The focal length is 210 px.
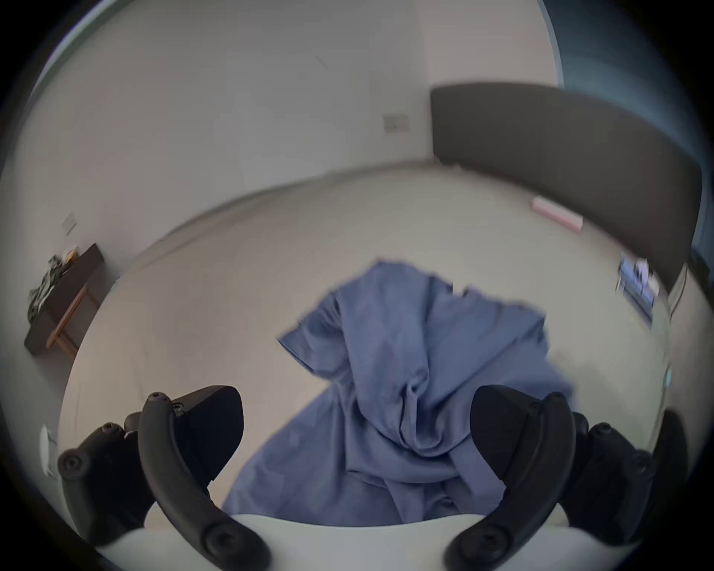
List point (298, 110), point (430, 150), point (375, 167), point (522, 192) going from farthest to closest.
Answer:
point (430, 150), point (375, 167), point (298, 110), point (522, 192)

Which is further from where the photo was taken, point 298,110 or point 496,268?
point 298,110

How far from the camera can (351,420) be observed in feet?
0.575

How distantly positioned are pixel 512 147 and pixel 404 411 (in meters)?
1.115

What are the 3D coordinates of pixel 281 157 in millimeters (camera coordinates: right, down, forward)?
(-388, -658, 909)

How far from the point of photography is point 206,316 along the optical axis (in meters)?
0.333

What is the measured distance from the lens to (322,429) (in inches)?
7.18

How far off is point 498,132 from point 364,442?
1212mm

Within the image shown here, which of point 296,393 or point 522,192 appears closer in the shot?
point 296,393

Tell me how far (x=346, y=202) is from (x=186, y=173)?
0.880m

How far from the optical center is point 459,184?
2.311 ft

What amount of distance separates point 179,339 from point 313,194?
68.2 cm

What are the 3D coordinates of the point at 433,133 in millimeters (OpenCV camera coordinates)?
(485, -978, 1068)

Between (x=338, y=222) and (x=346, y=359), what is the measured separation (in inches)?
15.46

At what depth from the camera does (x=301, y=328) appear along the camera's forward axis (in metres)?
0.284

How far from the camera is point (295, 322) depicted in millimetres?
303

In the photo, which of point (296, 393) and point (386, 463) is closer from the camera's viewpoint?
point (386, 463)

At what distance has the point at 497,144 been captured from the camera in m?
0.719

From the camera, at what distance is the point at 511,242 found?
1.279 ft

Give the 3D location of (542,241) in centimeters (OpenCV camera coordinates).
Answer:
(45.4, -11.1, 38.2)

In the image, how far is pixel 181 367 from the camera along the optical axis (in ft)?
0.822

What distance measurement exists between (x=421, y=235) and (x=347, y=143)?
2.908ft

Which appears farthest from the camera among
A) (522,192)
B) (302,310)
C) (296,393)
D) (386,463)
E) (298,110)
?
(298,110)
